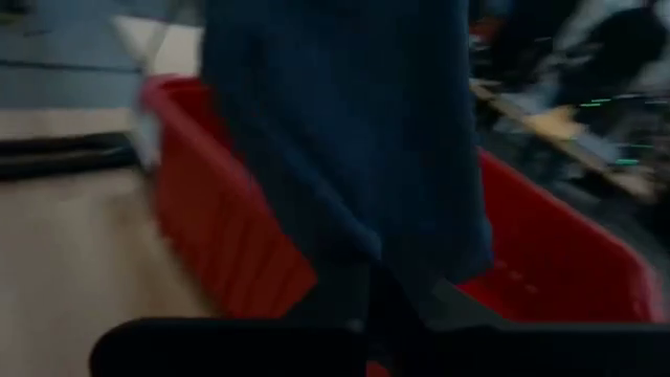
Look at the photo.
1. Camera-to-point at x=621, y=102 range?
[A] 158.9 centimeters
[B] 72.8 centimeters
A
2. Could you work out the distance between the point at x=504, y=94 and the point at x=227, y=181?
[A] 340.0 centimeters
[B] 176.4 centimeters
B
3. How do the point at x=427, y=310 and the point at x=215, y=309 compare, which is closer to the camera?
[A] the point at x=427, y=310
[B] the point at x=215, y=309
A
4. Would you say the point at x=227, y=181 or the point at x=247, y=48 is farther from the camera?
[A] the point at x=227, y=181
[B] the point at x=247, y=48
A
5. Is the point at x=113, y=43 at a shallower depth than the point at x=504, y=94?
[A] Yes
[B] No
B
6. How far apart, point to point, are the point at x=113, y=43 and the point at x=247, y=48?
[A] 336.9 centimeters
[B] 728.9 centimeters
A
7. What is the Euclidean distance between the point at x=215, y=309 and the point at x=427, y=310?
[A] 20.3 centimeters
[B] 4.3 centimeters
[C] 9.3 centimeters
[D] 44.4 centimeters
D
